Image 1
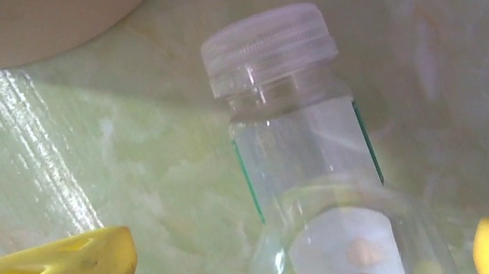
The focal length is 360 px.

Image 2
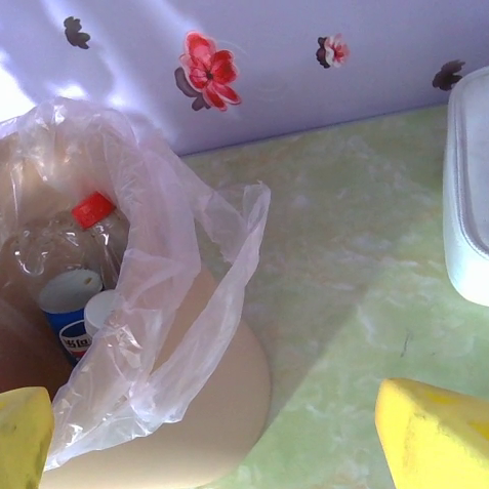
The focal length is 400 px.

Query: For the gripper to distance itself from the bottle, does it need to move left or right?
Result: right
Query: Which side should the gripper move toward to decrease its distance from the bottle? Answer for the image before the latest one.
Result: right
